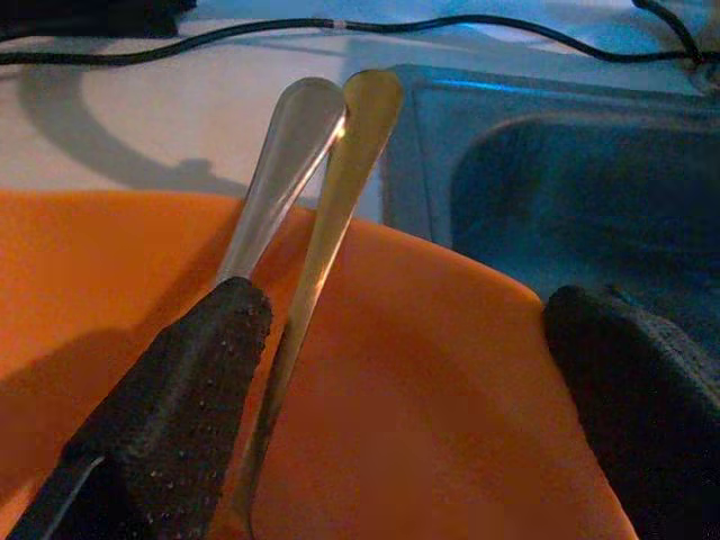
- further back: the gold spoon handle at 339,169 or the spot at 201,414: the gold spoon handle at 339,169
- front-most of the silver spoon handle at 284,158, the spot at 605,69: the silver spoon handle at 284,158
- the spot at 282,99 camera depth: 11.5 centimetres
